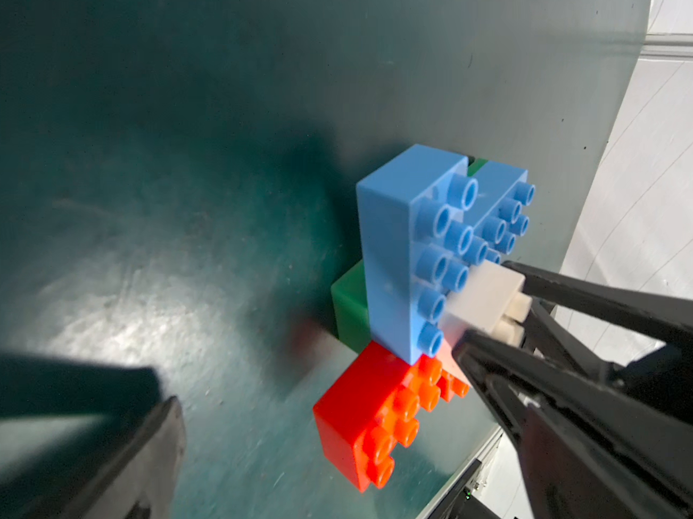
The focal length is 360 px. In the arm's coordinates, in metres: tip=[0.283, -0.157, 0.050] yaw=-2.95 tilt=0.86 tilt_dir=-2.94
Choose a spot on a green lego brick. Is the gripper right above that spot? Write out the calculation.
Green lego brick: at (349, 287)
Spot straight below the gripper: (263, 352)
Error right in the picture: about 0.037 m
Error up in the picture: about 0.007 m
Picture right, in the arm's axes = (cos(yaw), sin(yaw)) = (cos(-2.95), sin(-2.95)) = (-0.982, -0.190)
Picture up, in the arm's axes = (-sin(yaw), cos(yaw)) = (0.190, -0.982)
Move = error right * picture right + error up * picture up = 0.037 * (-0.982, -0.190) + 0.007 * (0.190, -0.982) = (-0.035, -0.014) m
Target = tip + move = (0.283, -0.157) + (-0.035, -0.014) = (0.248, -0.171) m
Distance to move = sqrt((-0.035)^2 + (-0.014)^2) = 0.038 m
Lined up (within 0.02 m)? 0.038 >= 0.02, so no
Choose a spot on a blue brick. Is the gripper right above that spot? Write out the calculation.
Blue brick: at (417, 194)
Spot straight below the gripper: (263, 352)
Error right in the picture: about 0.033 m
Error up in the picture: about 0.052 m
Picture right, in the arm's axes = (cos(yaw), sin(yaw)) = (cos(-2.95), sin(-2.95)) = (-0.982, -0.190)
Picture up, in the arm's axes = (-sin(yaw), cos(yaw)) = (0.190, -0.982)
Move = error right * picture right + error up * picture up = 0.033 * (-0.982, -0.190) + 0.052 * (0.190, -0.982) = (-0.023, -0.057) m
Target = tip + move = (0.283, -0.157) + (-0.023, -0.057) = (0.260, -0.214) m
Distance to move = sqrt((-0.023)^2 + (-0.057)^2) = 0.061 m
Lined up (within 0.02 m)? 0.061 >= 0.02, so no
